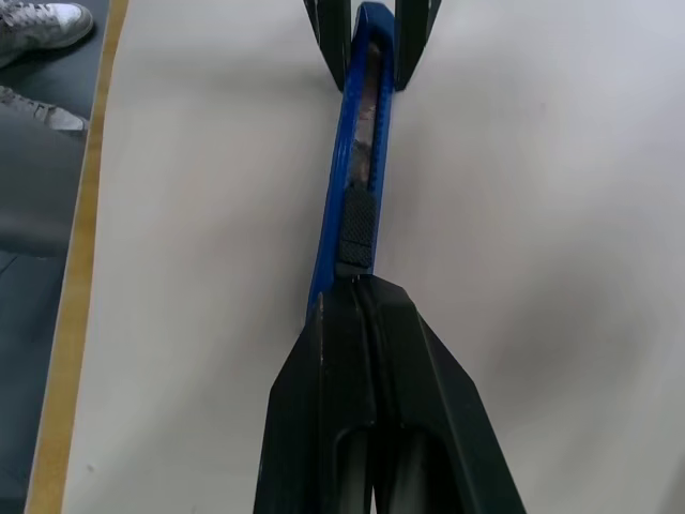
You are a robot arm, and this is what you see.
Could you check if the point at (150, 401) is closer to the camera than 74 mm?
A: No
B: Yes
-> A
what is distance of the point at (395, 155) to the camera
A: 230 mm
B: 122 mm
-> B
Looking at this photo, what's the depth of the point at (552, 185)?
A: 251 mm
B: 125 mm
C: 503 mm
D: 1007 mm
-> B
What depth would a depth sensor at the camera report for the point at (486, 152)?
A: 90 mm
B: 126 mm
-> B
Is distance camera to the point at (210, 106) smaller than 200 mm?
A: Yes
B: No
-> A
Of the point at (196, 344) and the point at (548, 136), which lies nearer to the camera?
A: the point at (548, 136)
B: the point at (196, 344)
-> B
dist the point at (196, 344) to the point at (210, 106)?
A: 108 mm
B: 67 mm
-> B
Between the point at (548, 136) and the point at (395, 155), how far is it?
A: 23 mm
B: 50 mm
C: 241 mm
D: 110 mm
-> B
